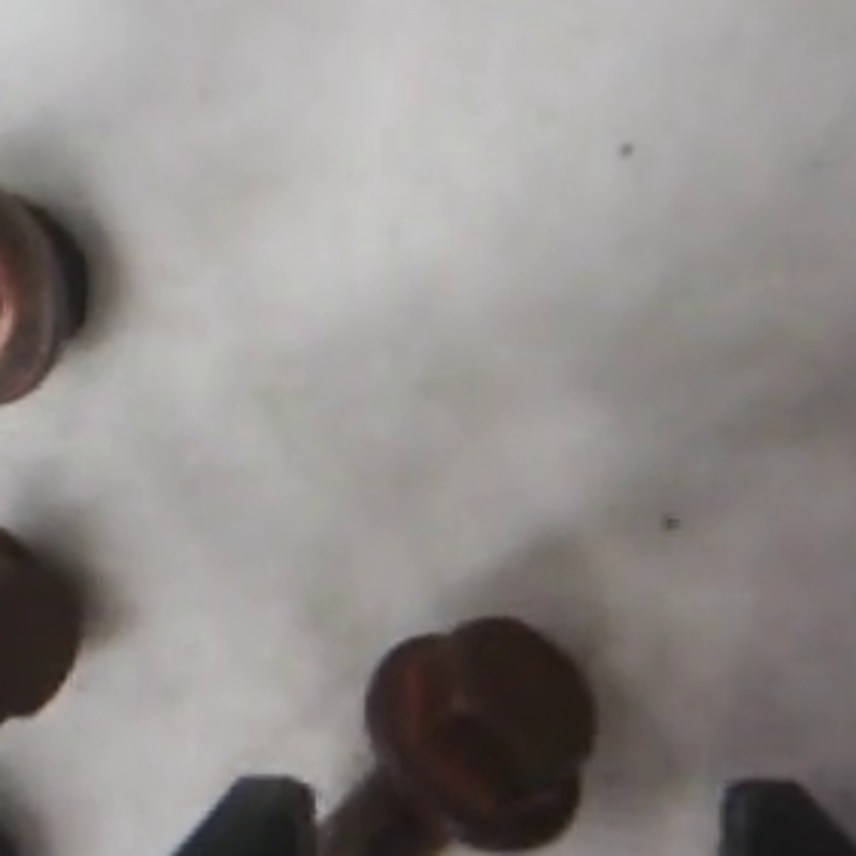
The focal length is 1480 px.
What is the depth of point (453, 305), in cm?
12.0
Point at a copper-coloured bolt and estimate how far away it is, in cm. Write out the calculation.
Position in the image: (478, 708)
Edges: (376, 674), (468, 845)
Apparent size = sqrt((468 - 376)**2 + (845 - 674)**2) = 194 px
True size ~ 1.6 cm
Distance from the camera = focal length * true size / apparent size = 1480 * 1.6 / 194 = 12.2 cm
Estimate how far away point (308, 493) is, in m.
0.130
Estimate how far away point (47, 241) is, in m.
0.126
